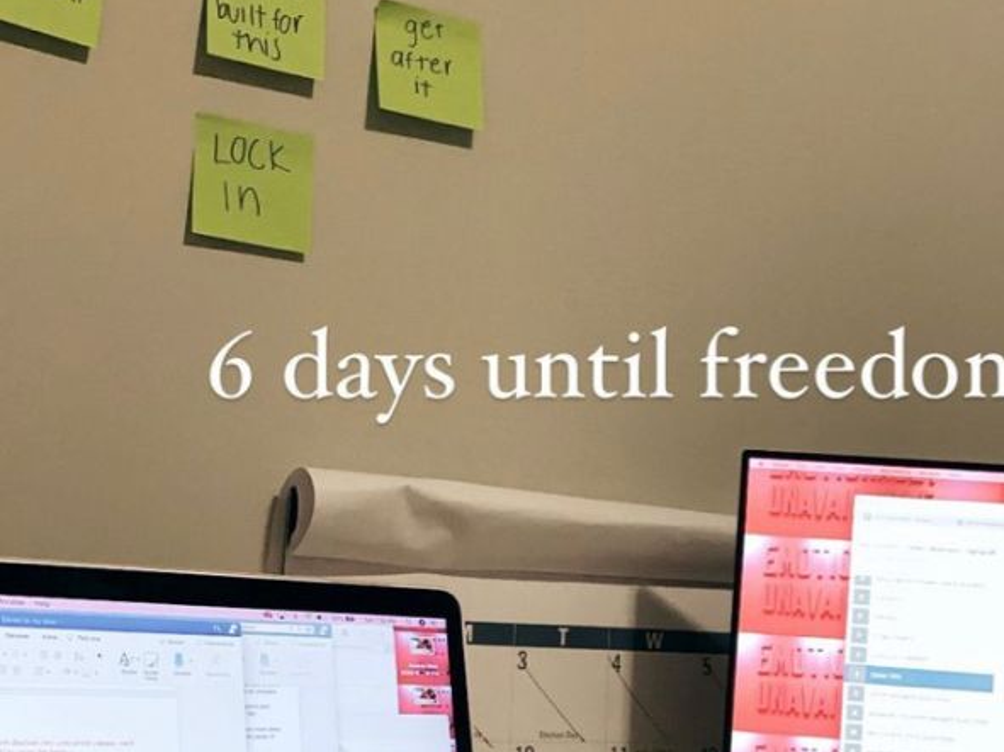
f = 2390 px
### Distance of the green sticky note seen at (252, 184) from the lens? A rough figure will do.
1.4 m

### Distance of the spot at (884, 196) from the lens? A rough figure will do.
1.6 m

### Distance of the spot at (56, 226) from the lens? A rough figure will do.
1.3 m

